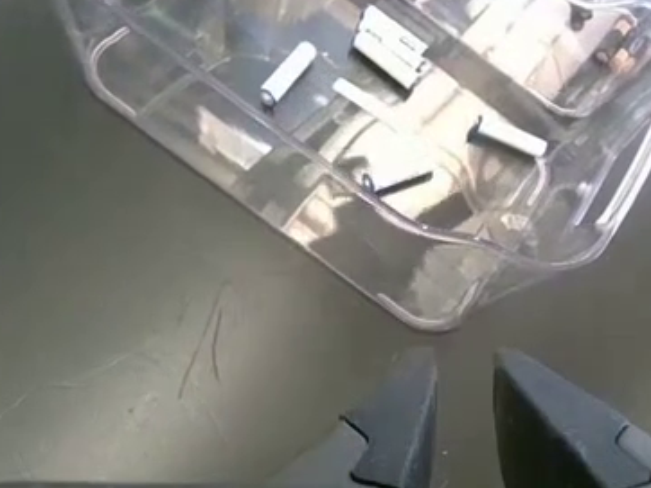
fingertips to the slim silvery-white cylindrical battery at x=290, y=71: left by 2.9 inches, then up by 2.1 inches, then forward by 9.1 inches
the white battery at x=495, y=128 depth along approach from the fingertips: 9.6 inches
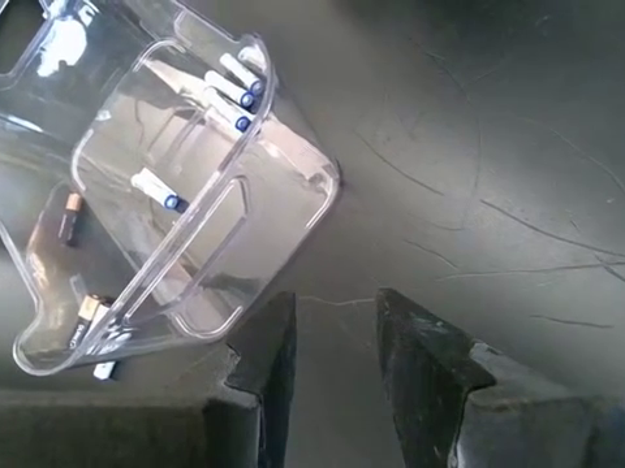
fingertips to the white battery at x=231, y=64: left by 2.2 inches, then up by 2.6 inches, then forward by 9.2 inches
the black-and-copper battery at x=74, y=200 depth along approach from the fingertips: 9.3 inches
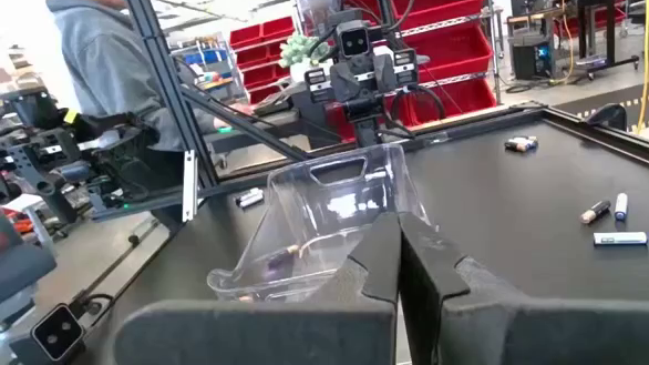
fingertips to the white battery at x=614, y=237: right by 9.5 inches, then down by 5.2 inches, then forward by 8.3 inches
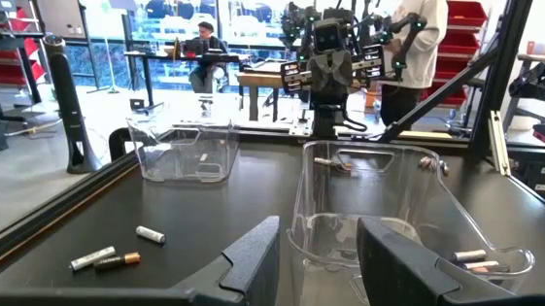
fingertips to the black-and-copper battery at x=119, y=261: left by 7.7 inches, then down by 5.6 inches, then forward by 7.3 inches
